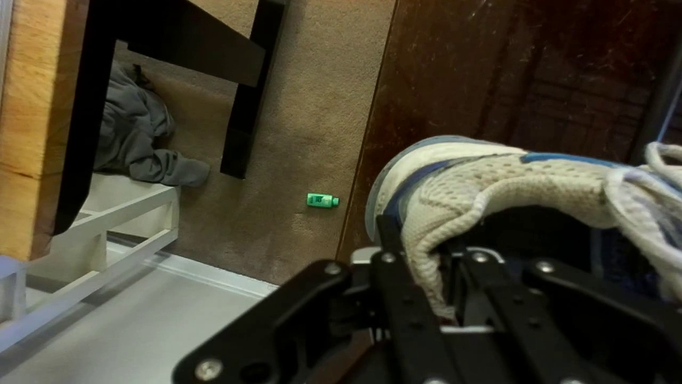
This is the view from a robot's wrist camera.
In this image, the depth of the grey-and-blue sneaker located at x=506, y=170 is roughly 15.0cm.
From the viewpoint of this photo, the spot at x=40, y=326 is 79.6cm away.
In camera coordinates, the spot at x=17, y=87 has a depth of 39.3cm.
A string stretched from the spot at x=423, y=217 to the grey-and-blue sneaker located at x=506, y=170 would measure 3.7cm.
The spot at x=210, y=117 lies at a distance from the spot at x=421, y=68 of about 97.6cm.
